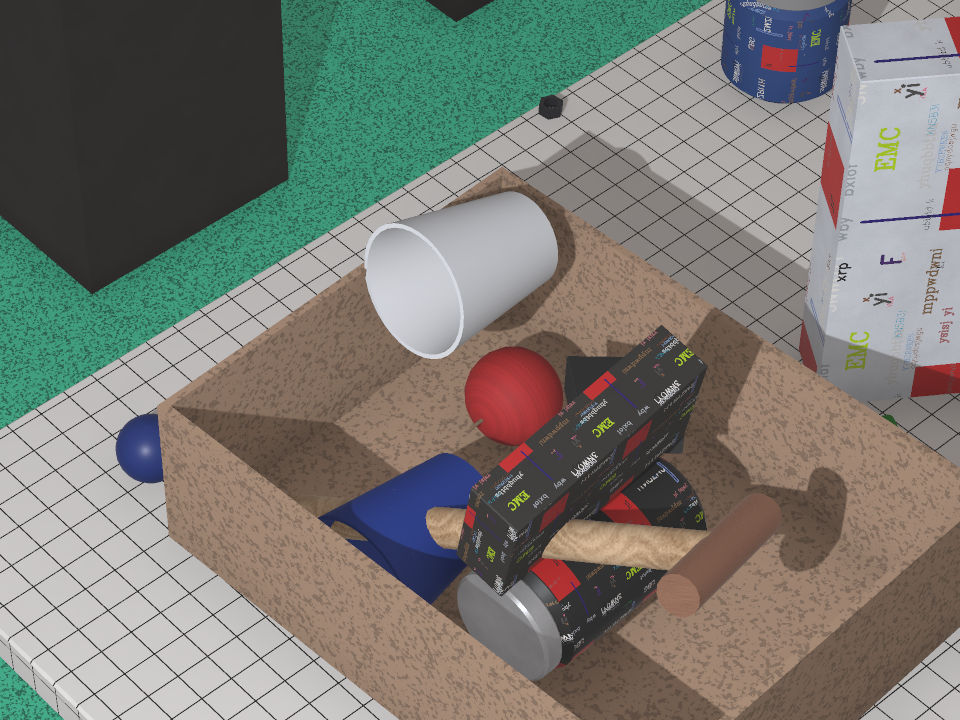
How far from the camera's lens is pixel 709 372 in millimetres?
1908

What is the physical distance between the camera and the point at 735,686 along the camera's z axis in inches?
71.55

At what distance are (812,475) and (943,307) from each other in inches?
5.71

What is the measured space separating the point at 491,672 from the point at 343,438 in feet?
1.02

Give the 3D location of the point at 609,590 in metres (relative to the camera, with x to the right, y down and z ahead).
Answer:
(0.077, 0.137, 1.789)

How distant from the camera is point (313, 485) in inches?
75.77

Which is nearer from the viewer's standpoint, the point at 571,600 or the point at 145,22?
the point at 571,600

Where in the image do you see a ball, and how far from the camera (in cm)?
(141, 449), 189.7 cm

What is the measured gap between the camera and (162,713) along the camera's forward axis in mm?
1801

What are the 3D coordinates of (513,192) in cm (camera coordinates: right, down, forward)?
(2.1, -10.6, 191.1)

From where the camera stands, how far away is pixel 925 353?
6.430ft

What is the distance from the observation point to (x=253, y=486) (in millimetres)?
1775

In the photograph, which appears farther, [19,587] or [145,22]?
[145,22]

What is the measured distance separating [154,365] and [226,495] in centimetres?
21.7

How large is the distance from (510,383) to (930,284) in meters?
0.27

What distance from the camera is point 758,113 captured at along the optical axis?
2.19 meters

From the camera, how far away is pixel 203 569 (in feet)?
6.16

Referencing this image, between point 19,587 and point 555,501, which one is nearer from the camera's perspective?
point 555,501

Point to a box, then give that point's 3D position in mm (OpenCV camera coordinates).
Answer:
(580, 459), at (57, 57, 1715)
